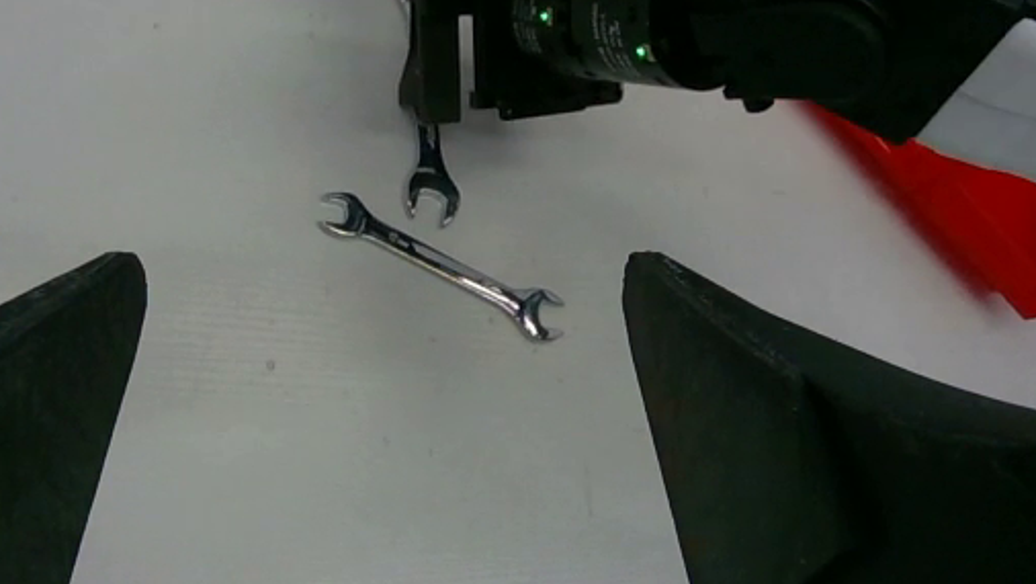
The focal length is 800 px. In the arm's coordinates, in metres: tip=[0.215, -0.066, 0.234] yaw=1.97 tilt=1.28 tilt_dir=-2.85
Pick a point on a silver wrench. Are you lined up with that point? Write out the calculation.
Silver wrench: at (523, 304)
Going straight down, the gripper lands at: (226, 406)
Gap right in the picture ~ 0.153 m
Gap up in the picture ~ 0.060 m
Picture right, in the arm's axes = (cos(yaw), sin(yaw)) = (cos(1.97), sin(1.97)) = (-0.389, 0.921)
Picture up, in the arm's axes = (-sin(yaw), cos(yaw)) = (-0.921, -0.389)
Move = gap right * picture right + gap up * picture up = 0.153 * (-0.389, 0.921) + 0.060 * (-0.921, -0.389) = (-0.115, 0.118) m
New position = tip + move = (0.215, -0.066) + (-0.115, 0.118) = (0.100, 0.052) m
Length of the move = sqrt((-0.115)**2 + 0.118**2) = 0.165 m
Lined up (within 0.02 m)? 0.165 >= 0.02, so no
